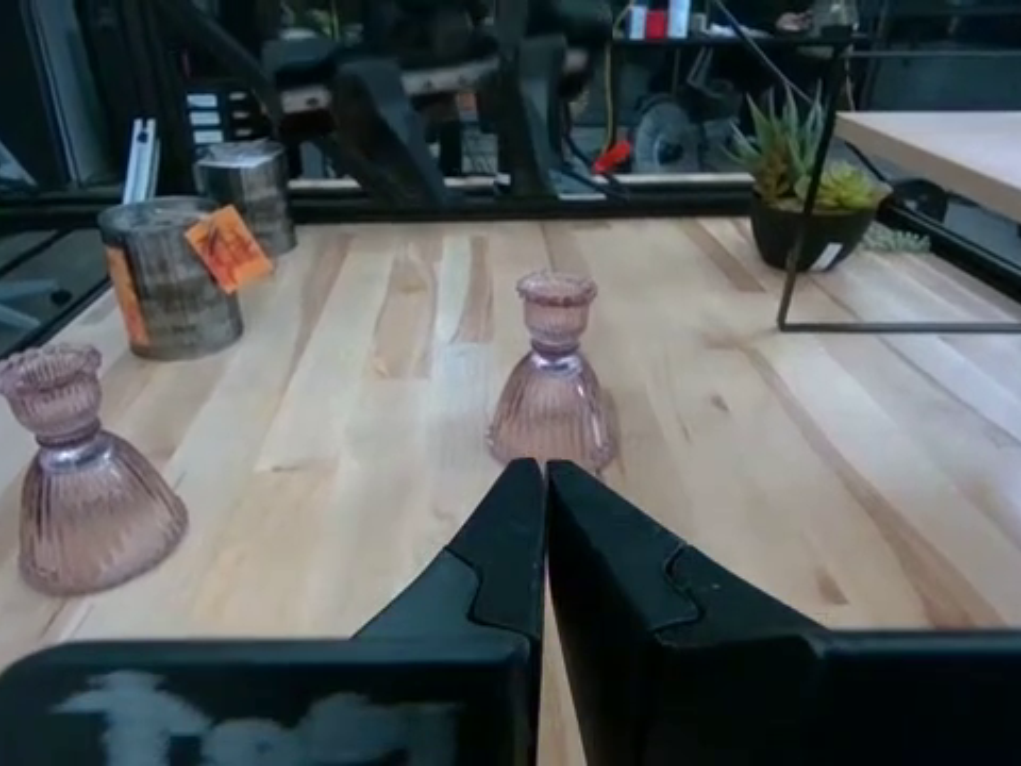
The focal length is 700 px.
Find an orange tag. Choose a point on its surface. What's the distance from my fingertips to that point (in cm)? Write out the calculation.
Where the fingertips would meet: at (556, 496), depth: about 10.9 cm
Orange tag: at (222, 241), depth: about 44.4 cm
Ahead = object depth - fingertip depth = 44.4 - 10.9 = 33.5 cm
Right of the fingertips: about -18.2 cm
Down from the fingertips: about -10.6 cm
Distance = sqrt(ahead^2 + right^2 + down^2) = sqrt(33.5^2 + (-18.2)^2 + (-10.6)^2) = 39.6 cm
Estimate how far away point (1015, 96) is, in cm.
434.1
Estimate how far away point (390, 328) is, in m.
0.502
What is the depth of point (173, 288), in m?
0.441
